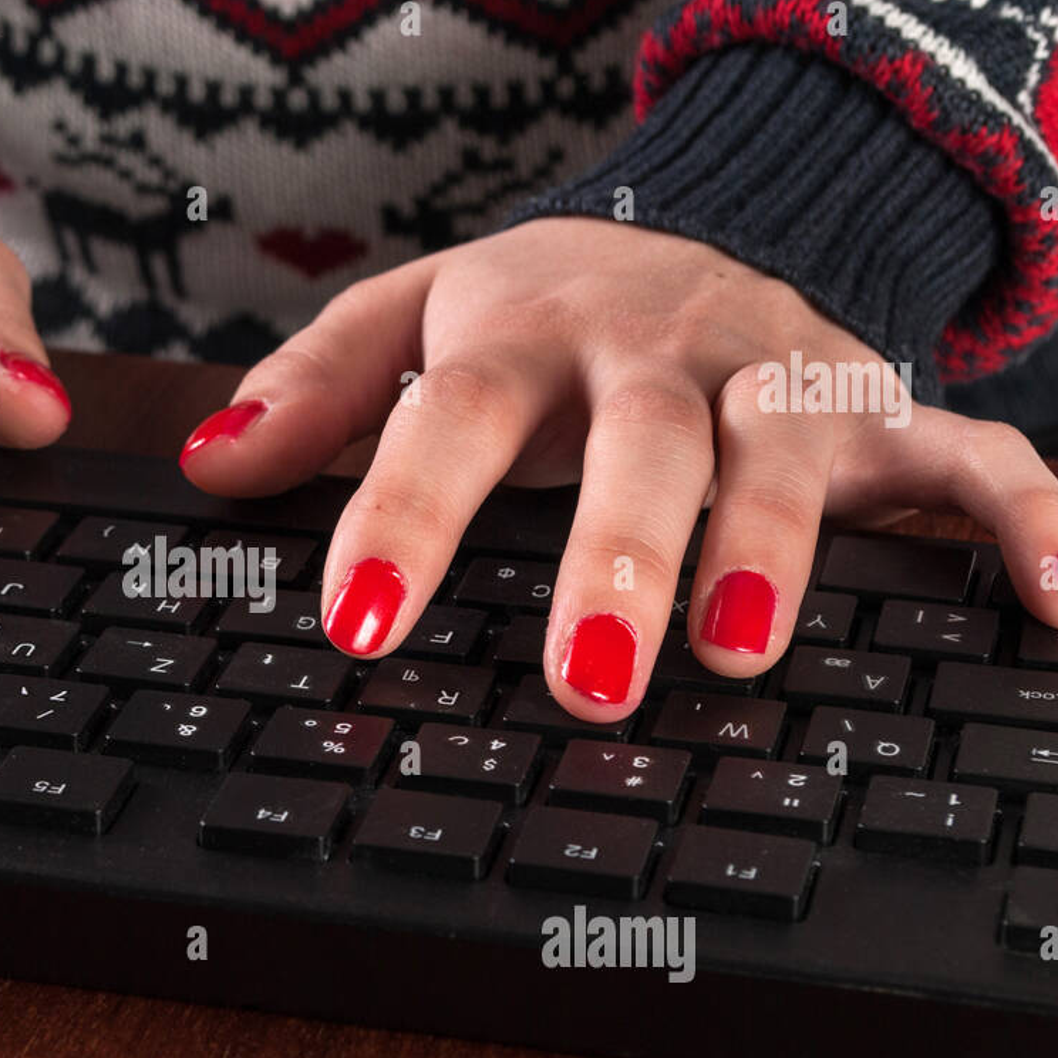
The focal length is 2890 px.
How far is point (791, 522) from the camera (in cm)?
37.5
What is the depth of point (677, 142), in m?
0.460
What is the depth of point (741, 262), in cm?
43.6
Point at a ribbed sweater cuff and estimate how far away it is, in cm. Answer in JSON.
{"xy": [807, 196], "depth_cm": 44.7}
